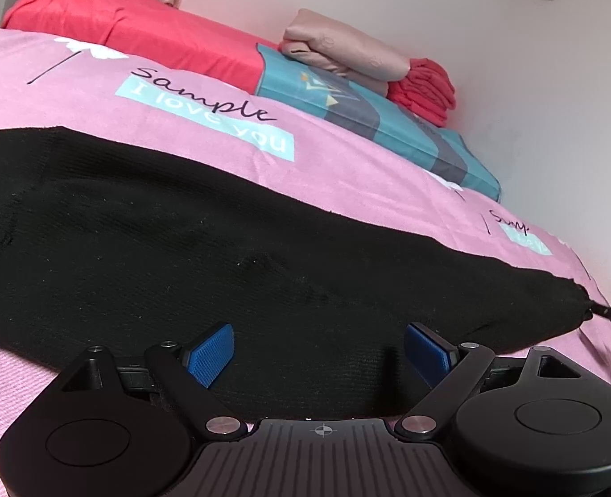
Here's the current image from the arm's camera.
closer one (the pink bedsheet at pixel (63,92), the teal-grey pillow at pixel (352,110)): the pink bedsheet
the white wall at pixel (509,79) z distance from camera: 113.3 cm
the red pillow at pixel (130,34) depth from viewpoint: 57.8 cm
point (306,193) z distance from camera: 29.8 cm
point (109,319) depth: 12.2 cm
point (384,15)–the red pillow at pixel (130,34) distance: 107.7 cm
